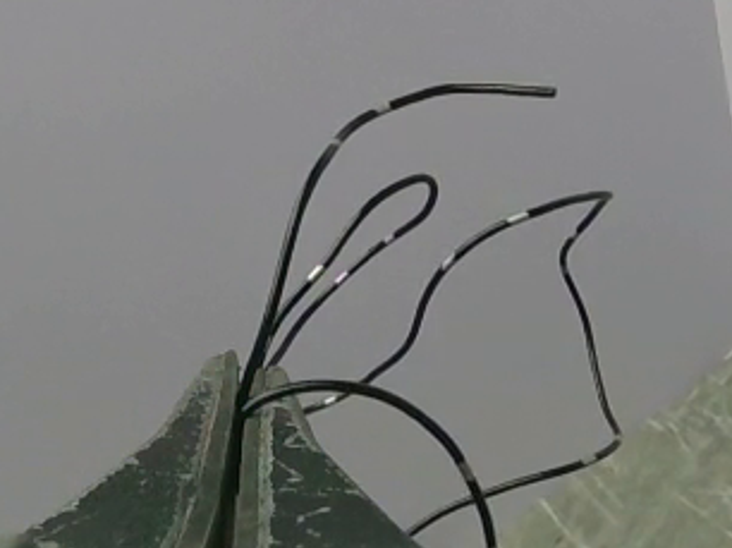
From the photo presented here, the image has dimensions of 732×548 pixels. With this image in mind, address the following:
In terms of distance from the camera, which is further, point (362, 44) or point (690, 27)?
point (690, 27)

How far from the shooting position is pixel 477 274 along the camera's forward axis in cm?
88.3

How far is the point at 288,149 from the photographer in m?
0.751

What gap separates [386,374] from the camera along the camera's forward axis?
852 millimetres

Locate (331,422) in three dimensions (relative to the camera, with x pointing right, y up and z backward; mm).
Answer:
(-32, -131, -832)

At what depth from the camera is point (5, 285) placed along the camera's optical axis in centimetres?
65.4

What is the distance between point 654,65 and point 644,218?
0.506 feet

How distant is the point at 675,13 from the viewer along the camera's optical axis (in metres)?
0.949

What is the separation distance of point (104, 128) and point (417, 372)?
0.369 metres

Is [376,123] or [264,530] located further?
[376,123]

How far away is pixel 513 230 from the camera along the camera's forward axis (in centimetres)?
89.6

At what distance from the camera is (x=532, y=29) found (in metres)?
0.856

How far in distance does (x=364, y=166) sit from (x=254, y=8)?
16.3 centimetres

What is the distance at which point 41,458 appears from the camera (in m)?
0.695

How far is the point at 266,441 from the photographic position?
0.345 ft

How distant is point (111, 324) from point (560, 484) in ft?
1.733

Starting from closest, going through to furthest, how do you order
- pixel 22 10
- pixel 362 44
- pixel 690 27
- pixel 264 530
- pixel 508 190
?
pixel 264 530, pixel 22 10, pixel 362 44, pixel 508 190, pixel 690 27

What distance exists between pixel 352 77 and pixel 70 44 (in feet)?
0.767

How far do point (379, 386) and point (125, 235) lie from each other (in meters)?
0.279

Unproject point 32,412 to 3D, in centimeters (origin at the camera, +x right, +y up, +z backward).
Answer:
(-25.0, -10.4, -68.4)

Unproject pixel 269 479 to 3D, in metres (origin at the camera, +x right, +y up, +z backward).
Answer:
(-0.010, -0.021, -0.095)

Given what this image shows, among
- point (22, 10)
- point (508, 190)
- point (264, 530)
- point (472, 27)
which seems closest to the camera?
point (264, 530)
